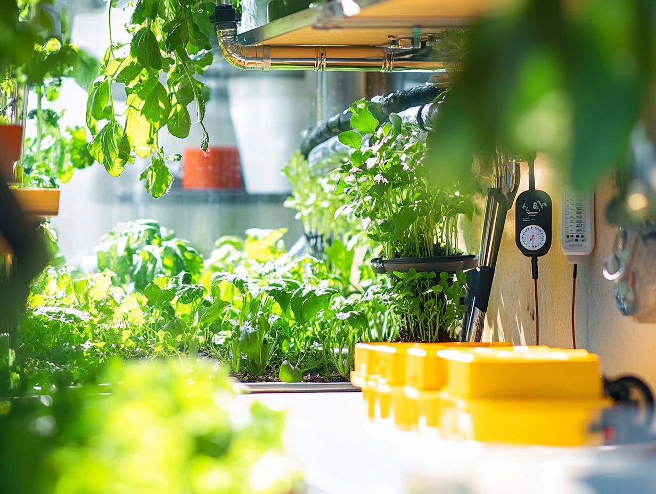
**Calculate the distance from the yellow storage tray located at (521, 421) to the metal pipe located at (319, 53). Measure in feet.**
3

